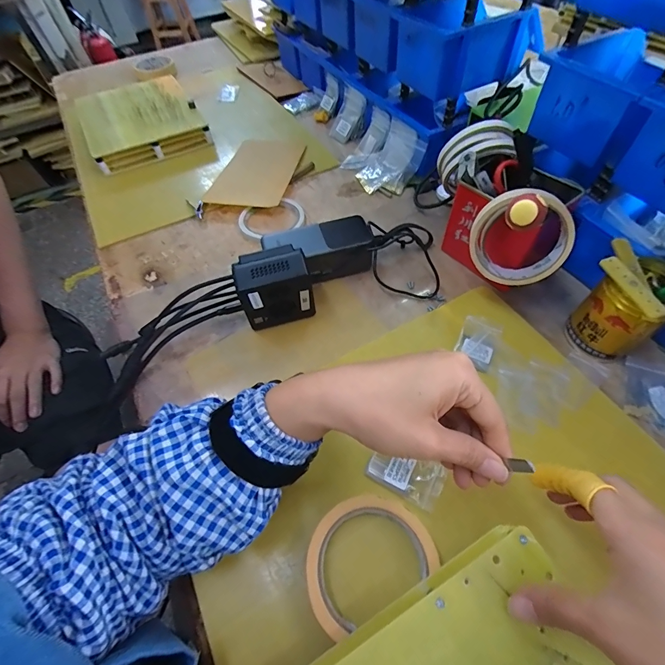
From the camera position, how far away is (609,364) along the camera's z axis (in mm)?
359

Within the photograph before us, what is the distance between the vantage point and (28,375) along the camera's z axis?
547 mm

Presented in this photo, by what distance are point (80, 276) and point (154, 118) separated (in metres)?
1.184

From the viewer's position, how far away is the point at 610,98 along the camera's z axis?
1.062 feet

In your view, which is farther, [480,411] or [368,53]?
[368,53]

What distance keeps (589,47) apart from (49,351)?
83.8 centimetres

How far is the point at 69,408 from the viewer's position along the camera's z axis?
54.7 cm

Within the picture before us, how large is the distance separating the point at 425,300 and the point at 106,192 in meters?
0.557

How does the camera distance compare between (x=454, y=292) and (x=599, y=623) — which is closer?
(x=599, y=623)

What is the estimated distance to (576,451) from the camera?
309mm

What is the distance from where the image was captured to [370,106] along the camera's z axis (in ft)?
1.928

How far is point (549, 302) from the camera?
412 millimetres

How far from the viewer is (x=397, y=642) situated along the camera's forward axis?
0.683ft

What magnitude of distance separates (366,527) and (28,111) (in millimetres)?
2315

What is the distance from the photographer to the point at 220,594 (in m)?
0.275

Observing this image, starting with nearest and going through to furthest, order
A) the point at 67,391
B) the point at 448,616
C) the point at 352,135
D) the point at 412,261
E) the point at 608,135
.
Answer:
1. the point at 448,616
2. the point at 608,135
3. the point at 412,261
4. the point at 67,391
5. the point at 352,135

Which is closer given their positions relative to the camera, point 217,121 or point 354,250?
point 354,250

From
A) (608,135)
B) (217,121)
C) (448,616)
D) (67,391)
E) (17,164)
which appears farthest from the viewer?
(17,164)

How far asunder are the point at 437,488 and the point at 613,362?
0.229 meters

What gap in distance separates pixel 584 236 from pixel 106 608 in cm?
54.9

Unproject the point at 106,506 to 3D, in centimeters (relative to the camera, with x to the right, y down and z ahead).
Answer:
(-14.3, 11.0, 22.1)

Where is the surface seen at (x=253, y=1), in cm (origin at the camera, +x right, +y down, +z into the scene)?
(-20.1, -84.0, 89.3)

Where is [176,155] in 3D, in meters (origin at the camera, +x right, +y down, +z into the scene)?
(-0.278, -0.314, 0.625)
